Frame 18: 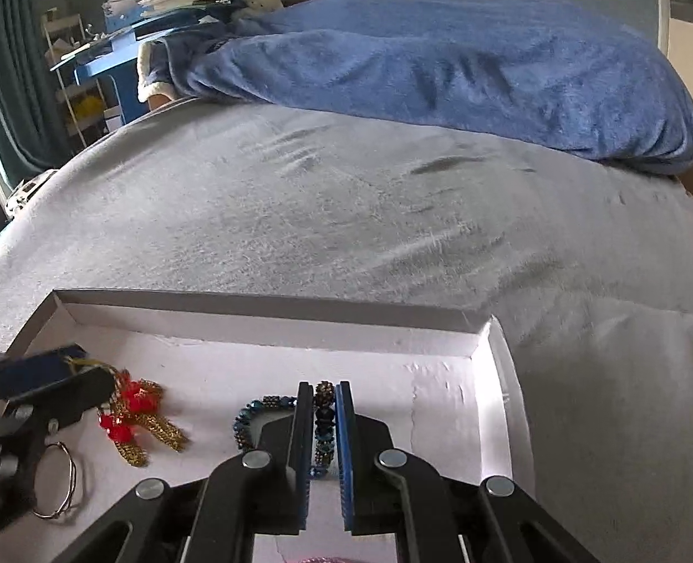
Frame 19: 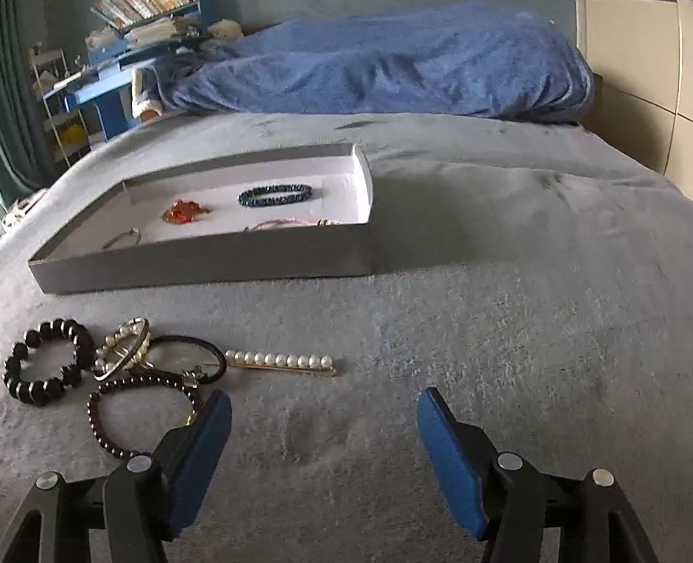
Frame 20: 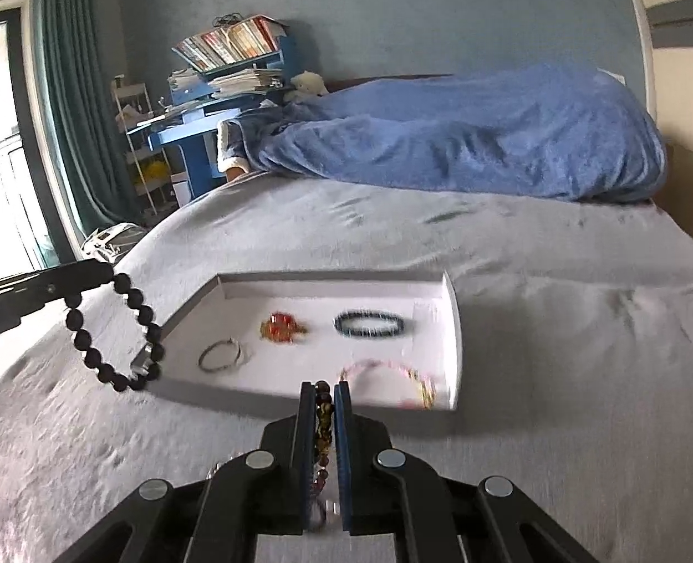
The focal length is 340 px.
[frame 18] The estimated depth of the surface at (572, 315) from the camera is twenty-one centimetres.
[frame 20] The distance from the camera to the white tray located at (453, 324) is twenty-nine centimetres.
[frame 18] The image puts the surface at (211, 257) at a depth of twenty-six centimetres.
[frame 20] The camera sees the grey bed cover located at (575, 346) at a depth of twenty-eight centimetres.
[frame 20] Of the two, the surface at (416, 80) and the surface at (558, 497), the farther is the surface at (416, 80).
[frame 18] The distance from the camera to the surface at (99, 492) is eleven centimetres.
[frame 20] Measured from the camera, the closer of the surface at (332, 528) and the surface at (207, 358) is the surface at (332, 528).
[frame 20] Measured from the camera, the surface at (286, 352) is thirty-three centimetres away.
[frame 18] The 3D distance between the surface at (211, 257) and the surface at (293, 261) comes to seven centimetres.
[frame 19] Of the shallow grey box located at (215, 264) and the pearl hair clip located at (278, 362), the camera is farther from the shallow grey box.
